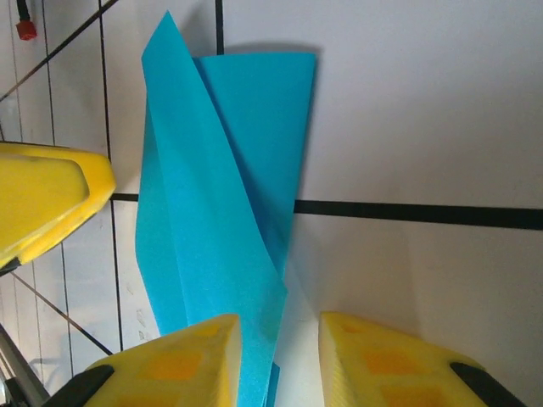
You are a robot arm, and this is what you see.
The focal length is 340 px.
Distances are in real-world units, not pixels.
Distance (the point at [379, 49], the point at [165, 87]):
8 centimetres
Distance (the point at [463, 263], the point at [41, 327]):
39 centimetres
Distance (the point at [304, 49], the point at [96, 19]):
15 centimetres
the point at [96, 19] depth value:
18 centimetres
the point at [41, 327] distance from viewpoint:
33 centimetres
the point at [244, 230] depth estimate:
10 centimetres
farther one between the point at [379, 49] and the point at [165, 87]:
the point at [165, 87]
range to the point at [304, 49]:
9 centimetres
